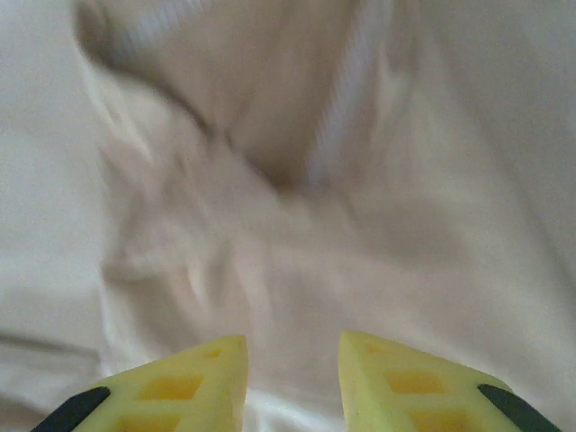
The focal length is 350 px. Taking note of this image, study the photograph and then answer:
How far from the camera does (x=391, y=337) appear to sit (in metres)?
0.128

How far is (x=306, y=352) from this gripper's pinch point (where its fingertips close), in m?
0.046

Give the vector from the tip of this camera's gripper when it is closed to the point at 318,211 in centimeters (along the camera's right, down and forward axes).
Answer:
(0.8, -3.7, 2.3)

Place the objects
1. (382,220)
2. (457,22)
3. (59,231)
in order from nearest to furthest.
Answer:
(457,22), (382,220), (59,231)

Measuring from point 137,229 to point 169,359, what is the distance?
67 mm

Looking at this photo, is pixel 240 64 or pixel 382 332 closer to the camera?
pixel 240 64

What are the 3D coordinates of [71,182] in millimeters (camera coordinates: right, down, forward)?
(-79, -12, 127)

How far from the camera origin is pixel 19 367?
161 millimetres

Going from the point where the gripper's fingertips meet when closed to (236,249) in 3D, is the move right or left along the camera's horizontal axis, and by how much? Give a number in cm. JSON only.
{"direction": "left", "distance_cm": 2.0}

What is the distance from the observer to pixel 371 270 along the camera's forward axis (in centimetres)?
12.0

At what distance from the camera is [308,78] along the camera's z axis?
103 millimetres

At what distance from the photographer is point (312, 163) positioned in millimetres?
111

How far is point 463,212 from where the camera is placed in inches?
4.30

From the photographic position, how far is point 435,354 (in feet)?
0.417

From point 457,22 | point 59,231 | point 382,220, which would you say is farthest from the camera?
point 59,231

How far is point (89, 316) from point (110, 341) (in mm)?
14

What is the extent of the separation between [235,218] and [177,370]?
59mm

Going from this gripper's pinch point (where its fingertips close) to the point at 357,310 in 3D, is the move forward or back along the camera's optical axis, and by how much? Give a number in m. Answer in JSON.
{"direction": "forward", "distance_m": 0.033}

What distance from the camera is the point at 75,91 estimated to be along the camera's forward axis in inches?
4.55

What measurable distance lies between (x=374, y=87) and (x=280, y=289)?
75 mm

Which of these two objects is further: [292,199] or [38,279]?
[38,279]

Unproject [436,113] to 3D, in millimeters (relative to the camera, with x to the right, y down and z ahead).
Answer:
(43, -30, 101)

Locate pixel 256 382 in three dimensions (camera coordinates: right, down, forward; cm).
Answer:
(-1.3, 6.8, 14.3)

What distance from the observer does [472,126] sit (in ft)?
0.331

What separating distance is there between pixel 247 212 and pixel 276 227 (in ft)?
0.037

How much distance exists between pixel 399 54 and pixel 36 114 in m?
0.121
